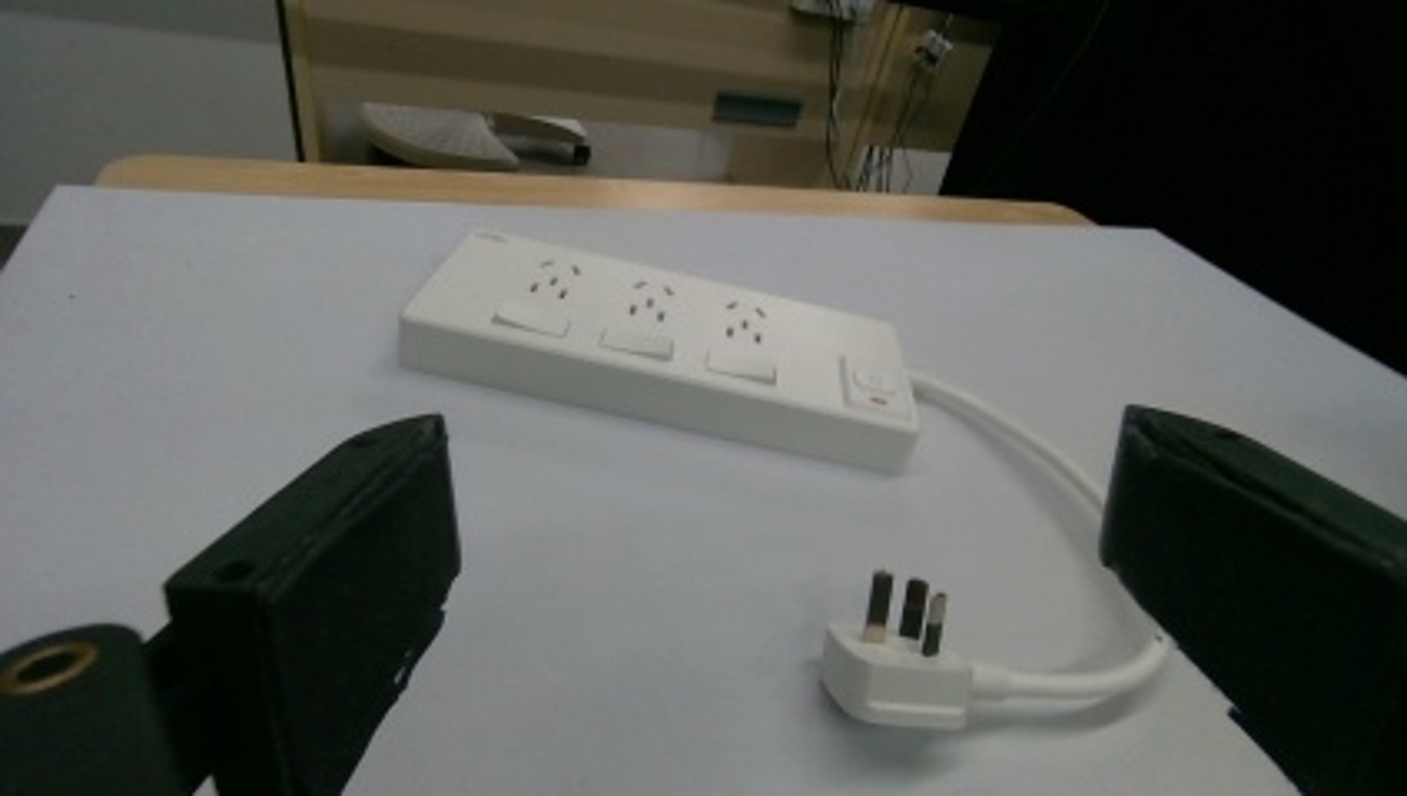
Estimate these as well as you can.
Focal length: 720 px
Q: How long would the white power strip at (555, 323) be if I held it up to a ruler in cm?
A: Based on the photo, the length of the white power strip at (555, 323) is estimated at 21.2 cm.
